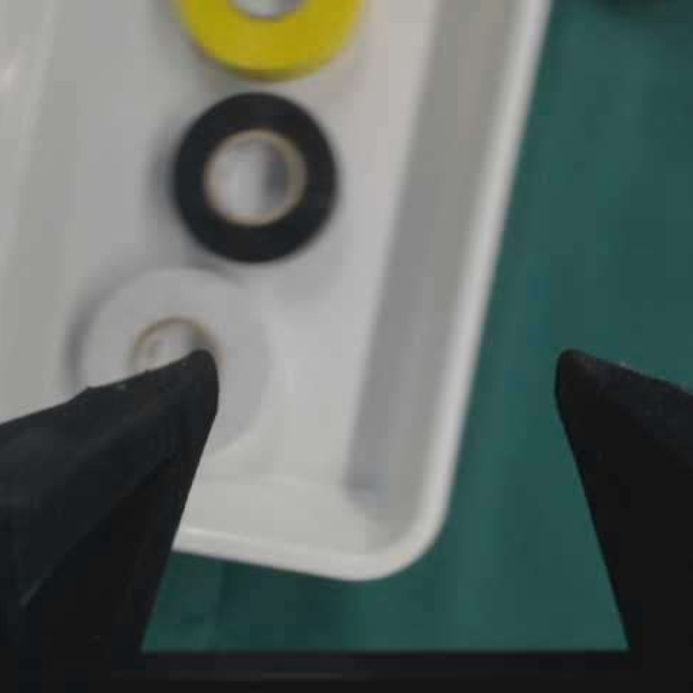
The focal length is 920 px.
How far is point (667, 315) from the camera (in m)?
0.38
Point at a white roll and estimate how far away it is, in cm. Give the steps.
Position in the image: (168, 314)
Opposite edges: (103, 306), (265, 389)
Size in the image = sqrt((265 - 103)**2 + (389 - 306)**2) = 182 px
Real size ~ 7.5 cm
Depth = focal length * real size / size in the image = 920 * 7.5 / 182 = 37.9 cm
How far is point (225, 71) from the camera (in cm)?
38.0
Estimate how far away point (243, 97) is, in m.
0.36
